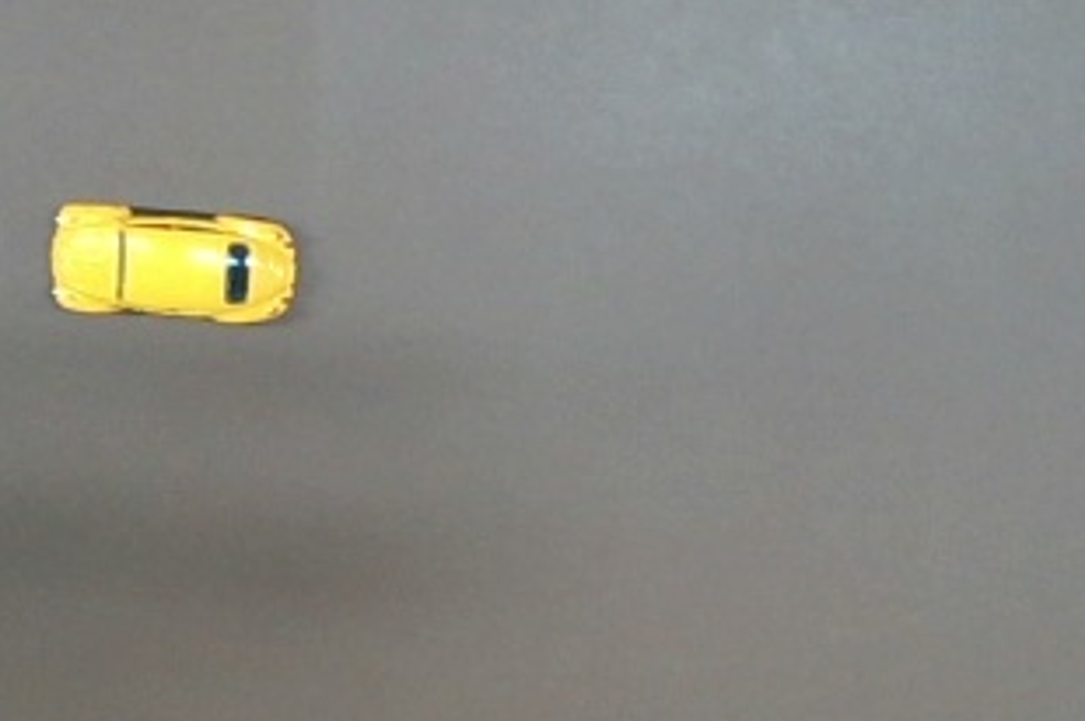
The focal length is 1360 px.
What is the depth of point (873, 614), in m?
0.627
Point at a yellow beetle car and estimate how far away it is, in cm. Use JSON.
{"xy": [159, 260], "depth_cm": 56.9}
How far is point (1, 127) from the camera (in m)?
0.596
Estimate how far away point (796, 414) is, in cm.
61.4
